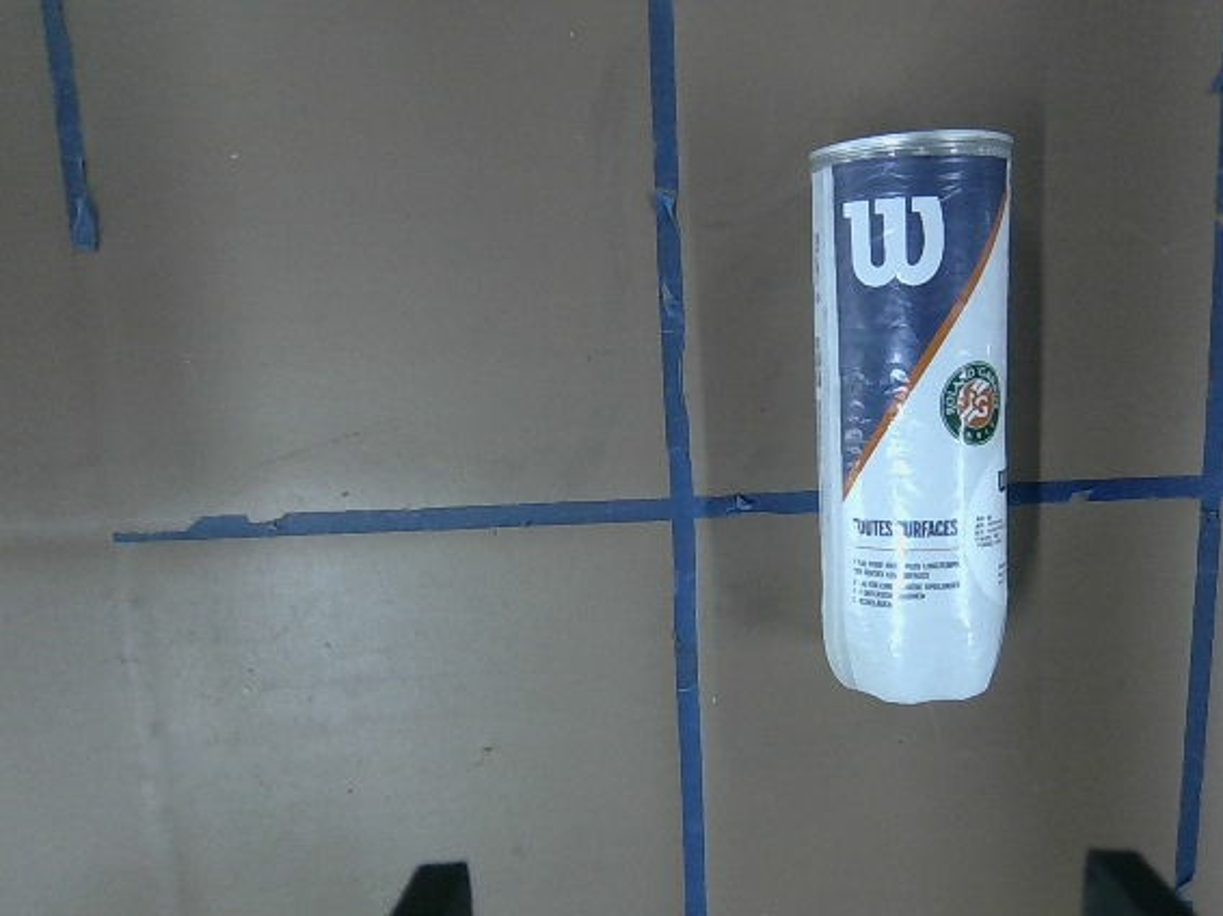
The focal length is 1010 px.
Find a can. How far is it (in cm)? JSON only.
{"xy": [910, 206], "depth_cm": 35.2}
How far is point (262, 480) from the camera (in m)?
0.436
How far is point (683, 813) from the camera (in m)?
0.472
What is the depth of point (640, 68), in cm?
40.8
